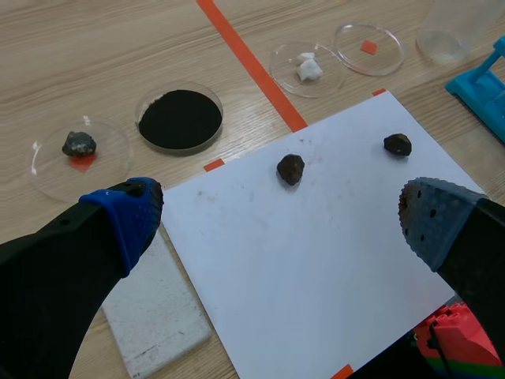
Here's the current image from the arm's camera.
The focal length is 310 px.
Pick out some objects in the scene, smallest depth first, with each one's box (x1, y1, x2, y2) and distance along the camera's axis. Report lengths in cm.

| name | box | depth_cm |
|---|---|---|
| white paper sheet | [163, 92, 481, 379] | 26.4 |
| dark gray rock | [62, 132, 96, 157] | 28.4 |
| dark brown rock | [277, 154, 305, 186] | 28.4 |
| petri dish | [30, 115, 132, 202] | 28.6 |
| dark brown rock | [383, 133, 412, 156] | 31.2 |
| petri dish | [135, 81, 223, 156] | 31.3 |
| white rock | [296, 58, 323, 82] | 35.0 |
| blue plastic stand | [446, 36, 505, 143] | 35.9 |
| white rock | [297, 52, 315, 64] | 36.1 |
| clear plastic cup | [417, 0, 505, 62] | 36.6 |
| petri dish | [269, 42, 345, 98] | 37.1 |
| petri dish | [333, 22, 406, 76] | 39.5 |
| red plastic block | [361, 39, 378, 55] | 39.7 |

